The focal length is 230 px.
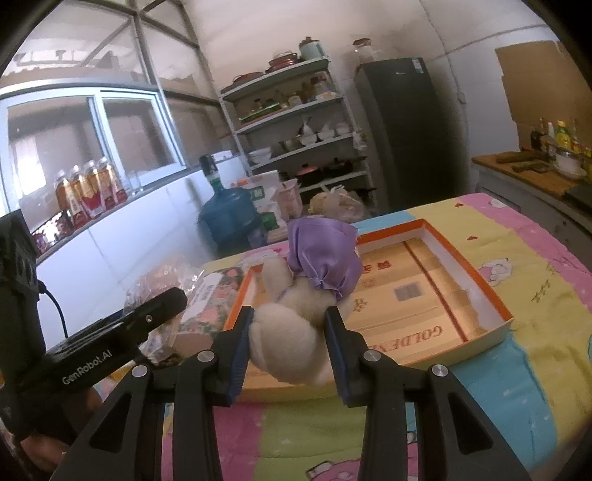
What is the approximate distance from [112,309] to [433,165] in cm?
214.9

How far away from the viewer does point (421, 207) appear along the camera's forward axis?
1.390ft

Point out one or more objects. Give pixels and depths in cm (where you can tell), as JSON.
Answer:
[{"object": "cream plush bunny", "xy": [289, 329], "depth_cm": 10.2}, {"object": "tray", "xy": [492, 296]}, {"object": "purple satin hat", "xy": [322, 259], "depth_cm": 11.7}]

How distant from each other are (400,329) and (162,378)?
214mm

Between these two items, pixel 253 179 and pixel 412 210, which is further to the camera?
pixel 253 179

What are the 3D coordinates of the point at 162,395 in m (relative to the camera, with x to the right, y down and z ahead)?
(-0.047, 0.051, 0.061)

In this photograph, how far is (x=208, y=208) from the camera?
1026mm

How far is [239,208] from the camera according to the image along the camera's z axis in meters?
1.023

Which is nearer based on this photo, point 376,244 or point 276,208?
point 376,244

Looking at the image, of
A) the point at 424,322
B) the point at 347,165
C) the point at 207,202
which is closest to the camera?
the point at 424,322

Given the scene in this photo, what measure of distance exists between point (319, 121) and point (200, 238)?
1585 millimetres

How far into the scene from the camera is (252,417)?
17.4 centimetres

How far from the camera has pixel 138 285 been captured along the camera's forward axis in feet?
0.494

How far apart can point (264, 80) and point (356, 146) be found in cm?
97.7

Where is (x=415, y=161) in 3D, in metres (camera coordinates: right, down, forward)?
(0.991, -0.735, 1.526)

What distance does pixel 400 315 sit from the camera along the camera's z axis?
0.221m

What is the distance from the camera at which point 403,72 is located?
1153 mm

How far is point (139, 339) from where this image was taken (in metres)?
0.107
